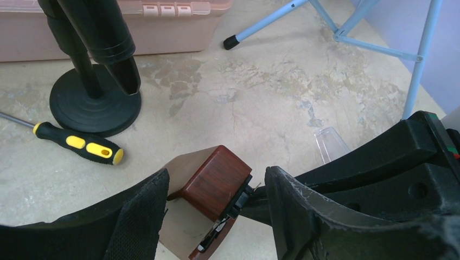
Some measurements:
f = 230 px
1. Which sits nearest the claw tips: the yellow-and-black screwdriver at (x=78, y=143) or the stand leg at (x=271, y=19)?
The yellow-and-black screwdriver
